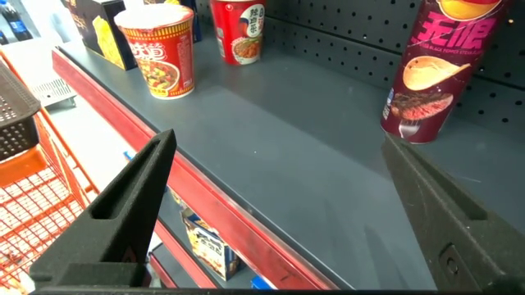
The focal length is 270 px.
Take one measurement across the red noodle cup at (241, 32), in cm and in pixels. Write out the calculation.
Physical size ≈ 7.4 cm
Edges: (216, 32), (262, 32)
Apparent size = 262 - 216 = 46 px
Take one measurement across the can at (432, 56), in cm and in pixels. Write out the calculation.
Physical size ≈ 6.6 cm
Edges: (407, 43), (470, 77)
Apparent size = √((470 - 407)² + (77 - 43)²) = 72 px
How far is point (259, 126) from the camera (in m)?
0.332
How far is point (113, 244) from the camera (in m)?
0.069
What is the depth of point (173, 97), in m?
0.386
